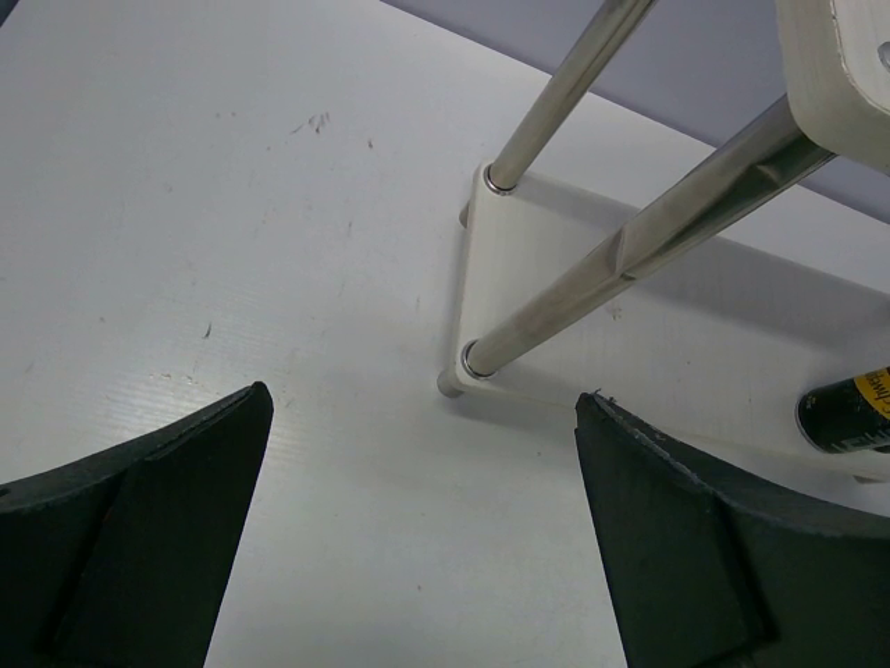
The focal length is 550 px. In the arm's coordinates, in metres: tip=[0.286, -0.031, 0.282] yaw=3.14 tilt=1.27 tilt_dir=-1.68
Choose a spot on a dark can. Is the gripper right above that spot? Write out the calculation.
Dark can: pixel (842, 416)
Going straight down, the gripper lands at: (308, 490)
Offset right in the picture ≈ 0.402 m
Offset up in the picture ≈ 0.065 m
Picture right, in the arm's axes = (cos(yaw), sin(yaw)) = (cos(3.14), sin(3.14)) = (-1.000, 0.002)
Picture up, in the arm's axes = (-sin(yaw), cos(yaw)) = (-0.002, -1.000)
Move = offset right × picture right + offset up × picture up = 0.402 × (-1.000, 0.002) + 0.065 × (-0.002, -1.000) = (-0.402, -0.064) m
Target = tip + move = (0.286, -0.031) + (-0.402, -0.064) = (-0.116, -0.095) m
Distance to move = √((-0.402)² + (-0.064)²) = 0.407 m
Lined up (within 0.02 m)? 0.407 ≥ 0.02, so no
